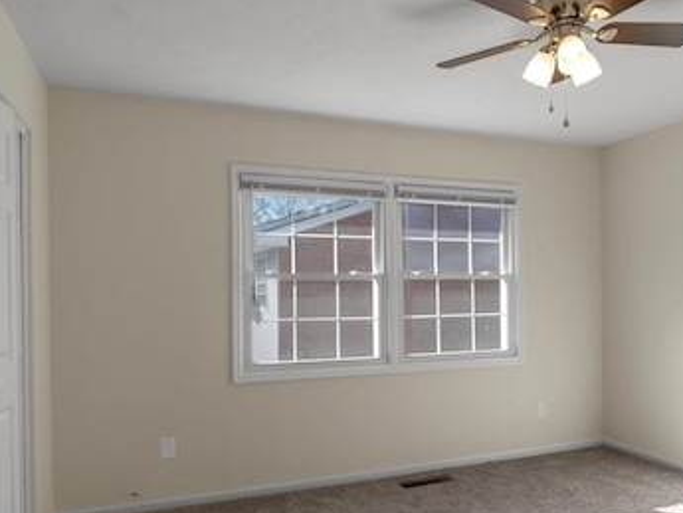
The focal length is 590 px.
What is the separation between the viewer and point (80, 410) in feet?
11.9

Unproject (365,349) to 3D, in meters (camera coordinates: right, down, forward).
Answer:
(0.19, 0.69, 4.31)

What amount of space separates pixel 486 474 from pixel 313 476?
4.10 feet

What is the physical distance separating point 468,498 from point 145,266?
8.27 ft

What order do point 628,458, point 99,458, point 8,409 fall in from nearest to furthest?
point 8,409 < point 99,458 < point 628,458

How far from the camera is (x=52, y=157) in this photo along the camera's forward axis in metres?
3.69

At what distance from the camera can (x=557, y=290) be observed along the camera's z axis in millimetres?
4783

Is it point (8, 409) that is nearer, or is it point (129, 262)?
point (8, 409)

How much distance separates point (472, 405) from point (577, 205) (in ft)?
6.28

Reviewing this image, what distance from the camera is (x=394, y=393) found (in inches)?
168

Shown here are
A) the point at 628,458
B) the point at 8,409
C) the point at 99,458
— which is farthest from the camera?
the point at 628,458

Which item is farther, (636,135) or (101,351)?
(636,135)

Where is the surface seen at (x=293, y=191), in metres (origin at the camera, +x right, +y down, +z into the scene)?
(-0.31, -0.44, 4.14)

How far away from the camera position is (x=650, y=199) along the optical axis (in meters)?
4.42

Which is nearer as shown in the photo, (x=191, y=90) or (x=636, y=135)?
(x=191, y=90)

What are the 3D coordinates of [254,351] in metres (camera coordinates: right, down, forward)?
(-0.57, 0.65, 4.03)

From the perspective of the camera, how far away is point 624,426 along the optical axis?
4.59m

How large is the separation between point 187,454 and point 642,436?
3420mm

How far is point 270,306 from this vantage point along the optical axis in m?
4.10

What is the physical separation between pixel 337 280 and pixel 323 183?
689 millimetres

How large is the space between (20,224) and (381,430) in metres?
2.59

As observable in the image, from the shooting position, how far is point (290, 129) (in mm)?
4154

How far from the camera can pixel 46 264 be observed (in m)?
3.54
